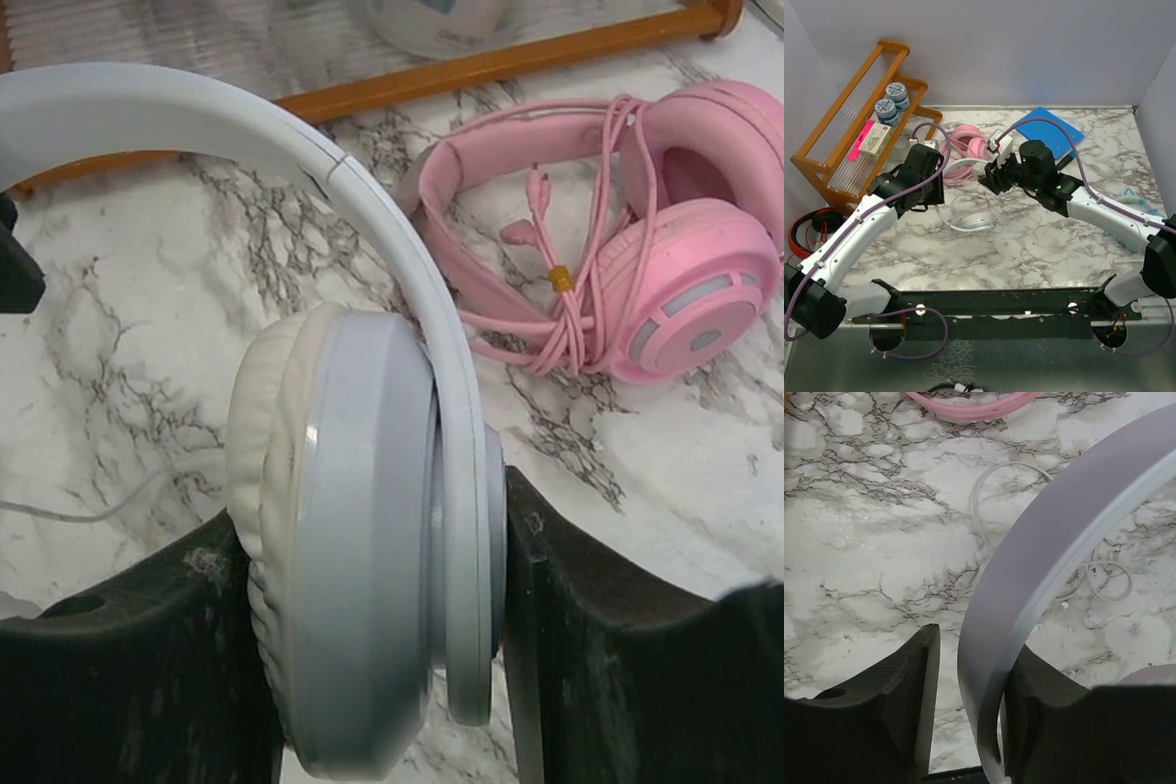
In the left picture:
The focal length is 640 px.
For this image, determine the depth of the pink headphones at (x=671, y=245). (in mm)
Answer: Maybe 280 mm.
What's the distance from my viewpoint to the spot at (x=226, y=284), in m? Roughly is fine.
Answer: Roughly 0.39 m.
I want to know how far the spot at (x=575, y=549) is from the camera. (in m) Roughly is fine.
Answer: Maybe 0.09 m.
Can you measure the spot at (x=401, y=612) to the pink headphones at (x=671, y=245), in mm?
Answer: roughly 245 mm
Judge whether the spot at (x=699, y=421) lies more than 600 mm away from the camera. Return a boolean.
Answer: False
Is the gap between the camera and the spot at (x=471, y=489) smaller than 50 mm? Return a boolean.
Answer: False
